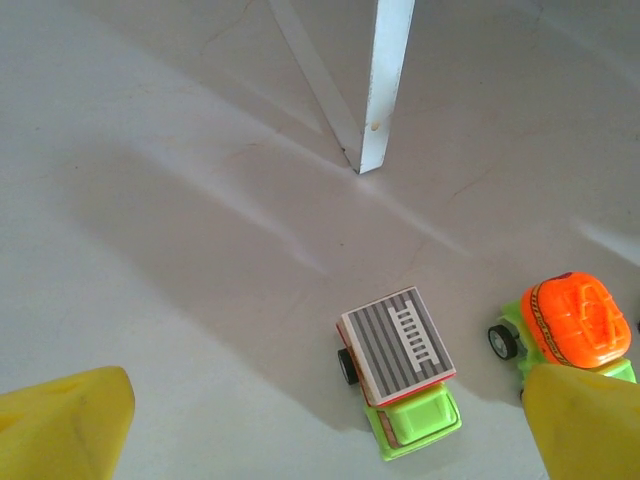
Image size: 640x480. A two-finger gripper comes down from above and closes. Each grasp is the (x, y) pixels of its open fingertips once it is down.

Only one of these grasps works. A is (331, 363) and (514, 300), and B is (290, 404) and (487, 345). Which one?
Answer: B

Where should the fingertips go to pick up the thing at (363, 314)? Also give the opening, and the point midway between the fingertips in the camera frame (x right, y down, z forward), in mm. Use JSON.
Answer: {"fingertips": [[326, 402], [453, 350]], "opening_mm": 50, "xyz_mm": [25, 49, 140]}

